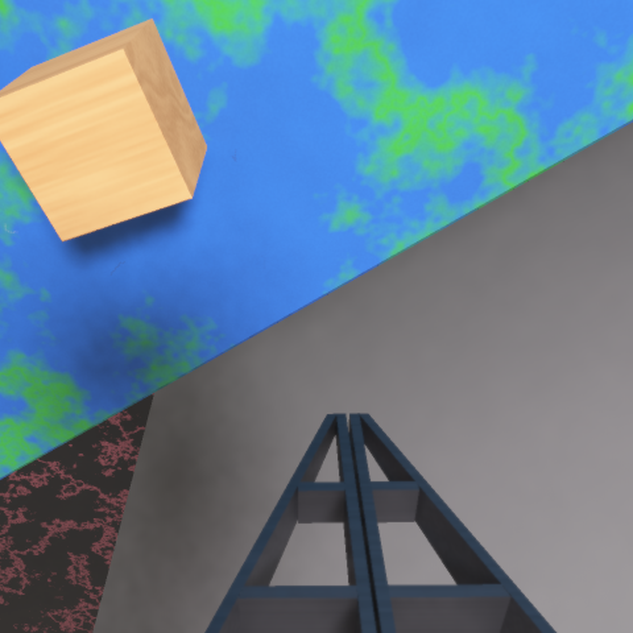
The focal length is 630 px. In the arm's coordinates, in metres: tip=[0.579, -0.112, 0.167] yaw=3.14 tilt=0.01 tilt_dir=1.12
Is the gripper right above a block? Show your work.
Block: at (102, 132)
Spot straight below the gripper: (320, 185)
Offset right in the image: about -0.055 m
Offset up in the image: about 0.032 m
Image right, in the arm's axes = (cos(yaw), sin(yaw)) = (cos(3.14), sin(3.14)) = (-1.000, 0.002)
Image up, in the arm's axes = (-sin(yaw), cos(yaw)) = (-0.002, -1.000)
Move = offset right * image right + offset up * image up = -0.055 * (-1.000, 0.002) + 0.032 * (-0.002, -1.000) = (0.055, -0.032) m
New position = tip + move = (0.579, -0.112) + (0.055, -0.032) = (0.634, -0.144) m
Length of the move = sqrt(0.055^2 + (-0.032)^2) = 0.064 m
Lined up (within 0.02 m)? 0.064 >= 0.02, so no
